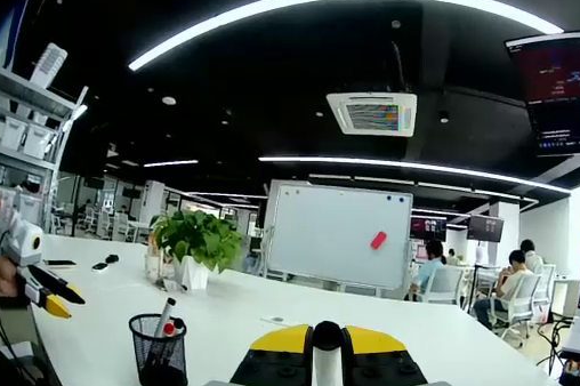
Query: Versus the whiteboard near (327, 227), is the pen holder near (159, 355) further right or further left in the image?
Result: left
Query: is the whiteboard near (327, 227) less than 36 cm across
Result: no
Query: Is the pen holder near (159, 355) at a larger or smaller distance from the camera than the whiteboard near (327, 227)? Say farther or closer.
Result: closer
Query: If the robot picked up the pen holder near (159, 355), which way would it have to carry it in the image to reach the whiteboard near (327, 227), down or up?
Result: up
